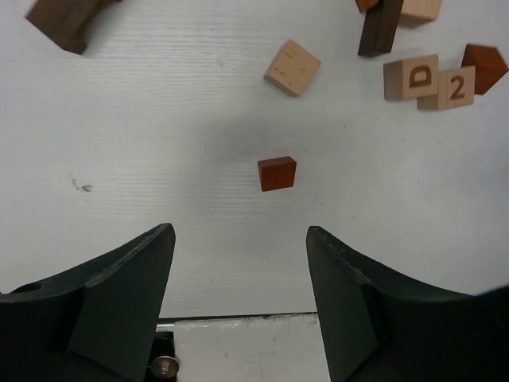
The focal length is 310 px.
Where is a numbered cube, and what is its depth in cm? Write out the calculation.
Pixel: (410, 79)
Edge pixels: (409, 59), (414, 98)
Size in pixels = √((414 − 409)² + (98 − 59)²) = 39 px
Actual size ≈ 2.9 cm
Distance = focal length × actual size ÷ size in pixels = 310 × 2.9 ÷ 39 = 23.1 cm
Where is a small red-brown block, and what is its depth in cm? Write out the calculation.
Pixel: (276, 171)
Edge pixels: (260, 176), (295, 170)
Size in pixels = √((295 − 260)² + (176 − 170)²) = 36 px
Actual size ≈ 3.0 cm
Distance = focal length × actual size ÷ size in pixels = 310 × 3.0 ÷ 36 = 25.8 cm
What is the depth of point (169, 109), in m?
0.255
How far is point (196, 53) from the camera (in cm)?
24.5
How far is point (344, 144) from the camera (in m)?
0.279
